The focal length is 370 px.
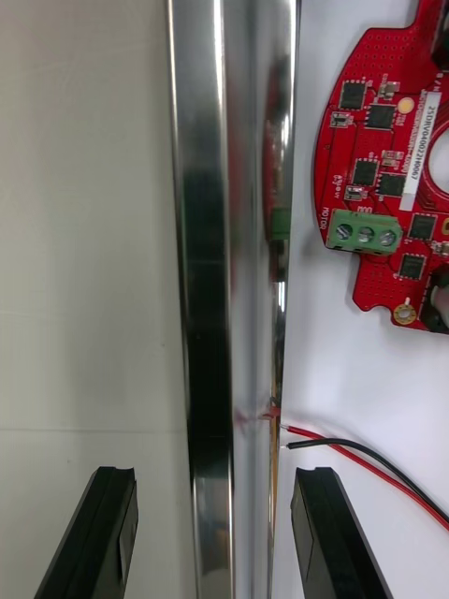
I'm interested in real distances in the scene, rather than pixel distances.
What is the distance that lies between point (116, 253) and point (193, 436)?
5.8 centimetres

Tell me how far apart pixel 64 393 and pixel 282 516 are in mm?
89

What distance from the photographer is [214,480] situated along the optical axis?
0.091m

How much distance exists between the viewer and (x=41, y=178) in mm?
106

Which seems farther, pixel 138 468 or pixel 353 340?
pixel 138 468

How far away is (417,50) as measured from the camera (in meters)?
0.086

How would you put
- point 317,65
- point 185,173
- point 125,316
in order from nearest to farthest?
point 185,173, point 317,65, point 125,316

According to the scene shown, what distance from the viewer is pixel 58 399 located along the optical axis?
0.126 meters

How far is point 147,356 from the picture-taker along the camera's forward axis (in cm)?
12.0

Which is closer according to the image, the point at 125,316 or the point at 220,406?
the point at 220,406

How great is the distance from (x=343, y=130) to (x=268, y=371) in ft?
0.230

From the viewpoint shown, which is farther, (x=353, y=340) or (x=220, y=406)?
(x=353, y=340)

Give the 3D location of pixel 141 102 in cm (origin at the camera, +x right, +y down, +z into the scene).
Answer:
(-2.0, -5.3, 9.9)

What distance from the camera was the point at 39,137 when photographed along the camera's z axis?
0.339 ft

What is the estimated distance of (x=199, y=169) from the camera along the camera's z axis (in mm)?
69

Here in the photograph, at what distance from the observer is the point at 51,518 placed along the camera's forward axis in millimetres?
142

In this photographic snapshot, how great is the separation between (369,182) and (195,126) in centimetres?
5.2

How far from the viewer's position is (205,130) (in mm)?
67

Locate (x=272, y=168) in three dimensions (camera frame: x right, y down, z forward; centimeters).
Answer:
(1.5, -3.4, 9.6)

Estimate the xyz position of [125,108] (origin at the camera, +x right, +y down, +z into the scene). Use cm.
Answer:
(-2.5, -5.2, 10.0)

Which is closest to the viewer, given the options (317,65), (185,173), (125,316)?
(185,173)

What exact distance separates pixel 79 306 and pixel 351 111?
0.095 meters

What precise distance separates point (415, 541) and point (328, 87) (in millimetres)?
152
